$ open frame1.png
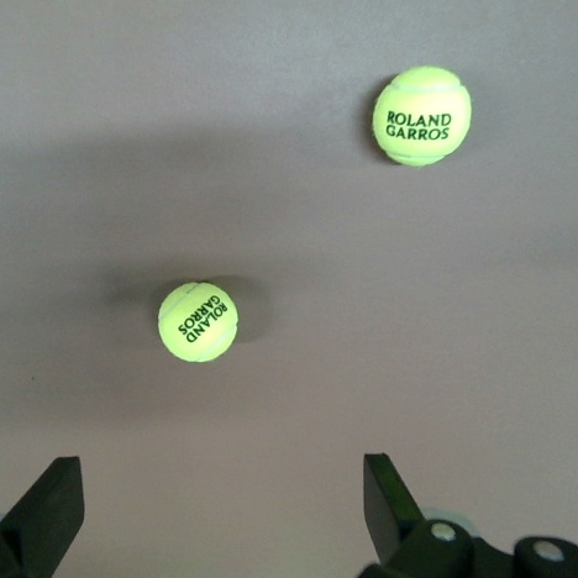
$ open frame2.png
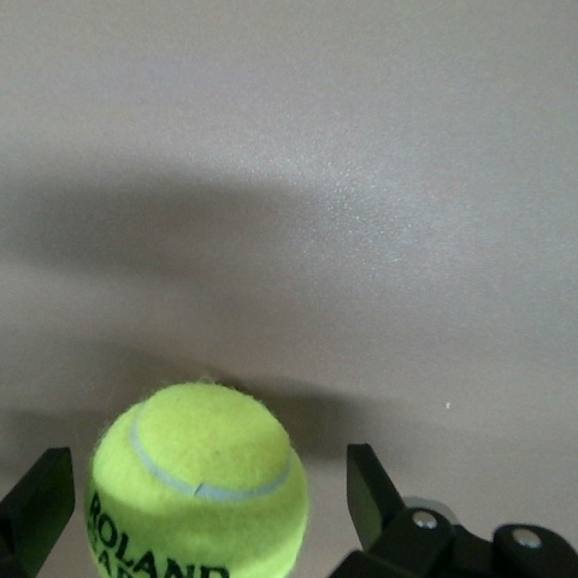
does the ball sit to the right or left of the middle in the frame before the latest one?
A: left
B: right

B: right

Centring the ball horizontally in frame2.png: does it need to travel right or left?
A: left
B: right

B: right

